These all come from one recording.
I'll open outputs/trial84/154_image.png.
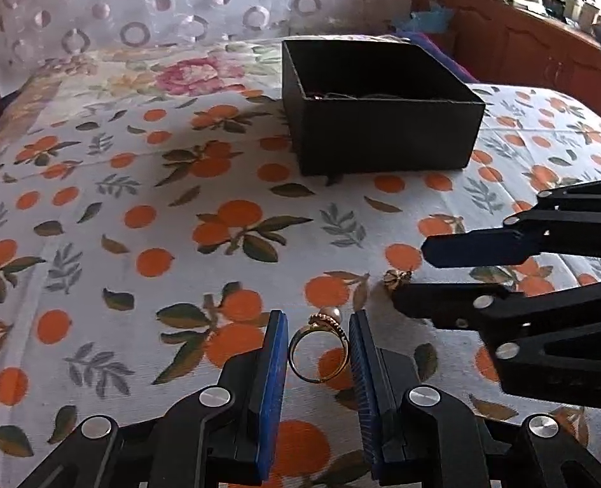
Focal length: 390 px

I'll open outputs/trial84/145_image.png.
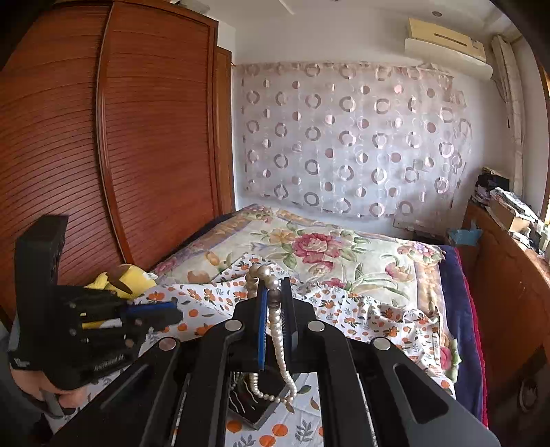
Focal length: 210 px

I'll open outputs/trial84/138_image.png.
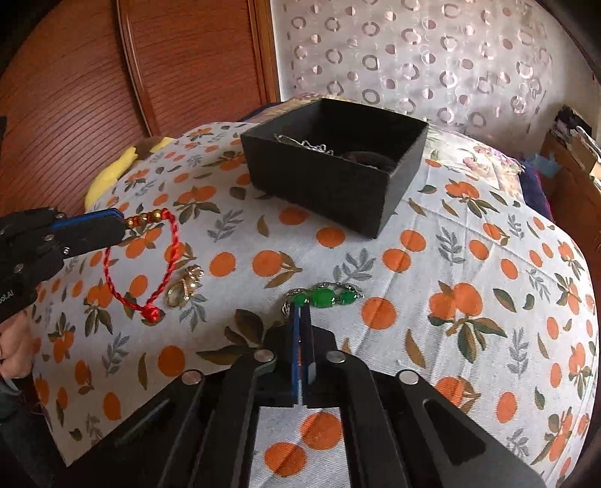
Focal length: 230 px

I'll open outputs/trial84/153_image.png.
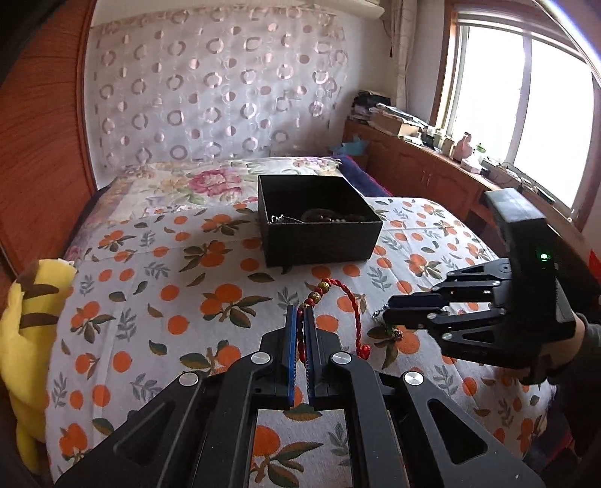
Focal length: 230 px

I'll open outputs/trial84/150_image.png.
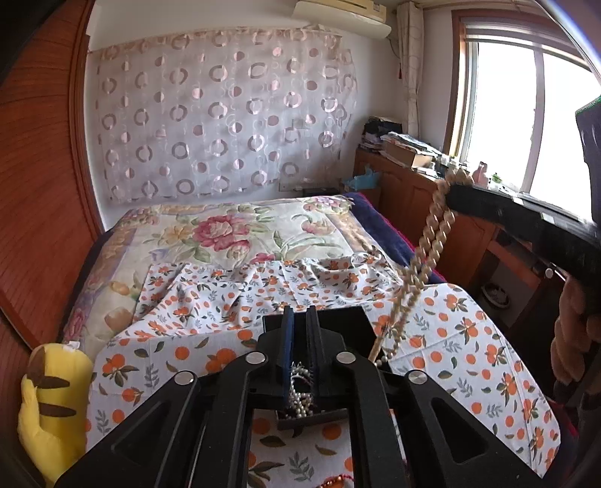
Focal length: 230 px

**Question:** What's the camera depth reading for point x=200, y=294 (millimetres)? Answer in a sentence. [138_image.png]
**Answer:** The photo places point x=200, y=294 at a depth of 145 mm.

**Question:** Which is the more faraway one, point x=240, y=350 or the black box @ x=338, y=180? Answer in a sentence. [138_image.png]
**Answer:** Between point x=240, y=350 and the black box @ x=338, y=180, the object deeper in the scene is the black box @ x=338, y=180.

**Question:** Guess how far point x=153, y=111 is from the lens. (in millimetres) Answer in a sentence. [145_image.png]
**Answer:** Seen from the camera, point x=153, y=111 lies at a depth of 756 mm.

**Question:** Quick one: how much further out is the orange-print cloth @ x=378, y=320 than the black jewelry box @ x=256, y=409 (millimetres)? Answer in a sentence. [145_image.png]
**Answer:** The depth of the orange-print cloth @ x=378, y=320 minus the depth of the black jewelry box @ x=256, y=409 comes out to 425 mm.

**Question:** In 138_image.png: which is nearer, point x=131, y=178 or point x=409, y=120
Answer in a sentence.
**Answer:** In the depth comparison of point x=131, y=178 and point x=409, y=120, the closer one is point x=409, y=120.

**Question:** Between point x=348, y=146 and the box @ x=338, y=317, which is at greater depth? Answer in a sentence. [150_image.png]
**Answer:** Comparing the box @ x=338, y=317 and point x=348, y=146, the more distant object is point x=348, y=146.

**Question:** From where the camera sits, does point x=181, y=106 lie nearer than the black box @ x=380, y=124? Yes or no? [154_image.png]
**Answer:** No.

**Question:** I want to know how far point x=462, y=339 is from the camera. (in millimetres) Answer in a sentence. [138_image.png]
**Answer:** In camera coordinates, point x=462, y=339 has a depth of 109 mm.

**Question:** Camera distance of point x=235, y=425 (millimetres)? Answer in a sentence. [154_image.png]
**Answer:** The range from the camera to point x=235, y=425 is 75 mm.

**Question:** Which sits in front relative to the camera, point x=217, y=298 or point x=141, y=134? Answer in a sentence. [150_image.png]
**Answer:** Of point x=141, y=134 and point x=217, y=298, the one nearer the lens is point x=217, y=298.

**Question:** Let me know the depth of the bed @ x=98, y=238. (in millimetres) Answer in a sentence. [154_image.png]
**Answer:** Relative to the camera, the bed @ x=98, y=238 sits at a depth of 213 mm.

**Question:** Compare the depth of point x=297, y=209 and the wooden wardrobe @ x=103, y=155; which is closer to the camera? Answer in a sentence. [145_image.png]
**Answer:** From the camera's viewpoint, the closer of point x=297, y=209 and the wooden wardrobe @ x=103, y=155 is the wooden wardrobe @ x=103, y=155.

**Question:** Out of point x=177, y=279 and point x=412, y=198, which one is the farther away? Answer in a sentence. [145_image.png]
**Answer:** Between point x=177, y=279 and point x=412, y=198, the one lying at greater depth is point x=412, y=198.

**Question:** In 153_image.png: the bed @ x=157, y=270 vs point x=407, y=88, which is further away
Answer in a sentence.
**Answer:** Between point x=407, y=88 and the bed @ x=157, y=270, the one that lies farther from the camera is point x=407, y=88.

